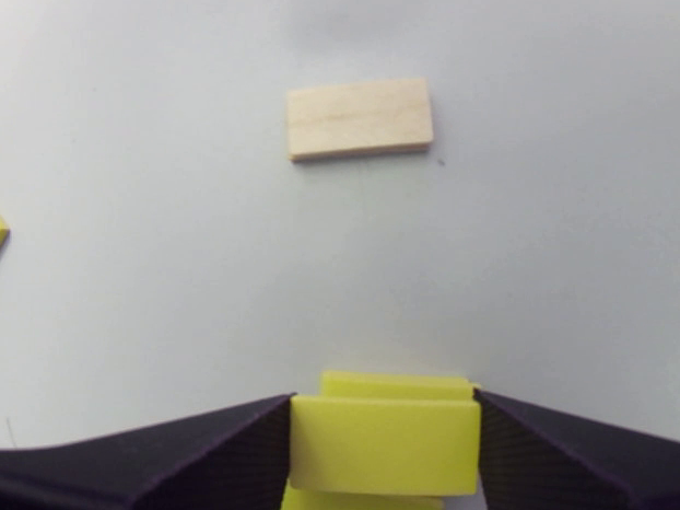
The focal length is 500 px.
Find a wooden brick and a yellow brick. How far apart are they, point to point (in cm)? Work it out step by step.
Wooden brick: at (360, 117), depth ≈ 13.1 cm
Yellow brick: at (385, 447), depth ≈ 13.2 cm
Difference in the image plane ≈ 9.0 cm
Depth difference = 13.2 - 13.1 = 0.1 cm
Straight-line distance = √(difference in the image plane² + depth difference²) = √(9.0² + 0.1²) = 9.0 cm
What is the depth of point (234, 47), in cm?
13.9
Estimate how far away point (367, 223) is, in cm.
14.0
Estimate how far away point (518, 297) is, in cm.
13.9
